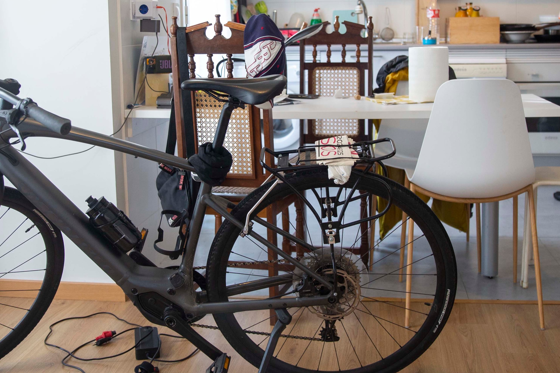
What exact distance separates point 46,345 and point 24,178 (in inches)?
26.5

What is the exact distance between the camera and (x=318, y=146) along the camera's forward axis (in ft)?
5.63

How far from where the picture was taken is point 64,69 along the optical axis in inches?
92.1

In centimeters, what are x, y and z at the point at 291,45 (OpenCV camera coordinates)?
(7, -87, 387)

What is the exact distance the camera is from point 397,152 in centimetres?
271

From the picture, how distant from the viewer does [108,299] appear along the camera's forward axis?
2467mm

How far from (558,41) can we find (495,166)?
2.60m

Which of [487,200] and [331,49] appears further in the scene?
[331,49]

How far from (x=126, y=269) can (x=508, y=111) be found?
126 centimetres

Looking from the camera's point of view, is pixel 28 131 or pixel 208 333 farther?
pixel 208 333

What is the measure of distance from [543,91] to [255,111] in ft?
8.93

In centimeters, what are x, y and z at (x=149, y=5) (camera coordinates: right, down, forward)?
(-54, -75, 262)

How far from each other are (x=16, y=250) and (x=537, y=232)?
7.51ft

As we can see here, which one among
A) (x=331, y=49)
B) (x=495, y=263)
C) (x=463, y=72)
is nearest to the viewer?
(x=495, y=263)

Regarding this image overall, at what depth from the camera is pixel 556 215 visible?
348 cm

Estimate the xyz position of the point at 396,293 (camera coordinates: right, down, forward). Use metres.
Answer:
(0.43, 0.39, 2.44)

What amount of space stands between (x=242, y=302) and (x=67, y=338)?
2.52 feet

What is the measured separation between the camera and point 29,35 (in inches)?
91.9

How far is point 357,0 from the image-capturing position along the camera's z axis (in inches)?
187

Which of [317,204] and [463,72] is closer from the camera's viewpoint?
[317,204]

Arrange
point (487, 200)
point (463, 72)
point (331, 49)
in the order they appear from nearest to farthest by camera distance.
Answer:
point (487, 200) < point (331, 49) < point (463, 72)

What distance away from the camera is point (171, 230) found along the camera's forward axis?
9.45ft

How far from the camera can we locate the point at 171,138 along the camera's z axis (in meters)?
2.30
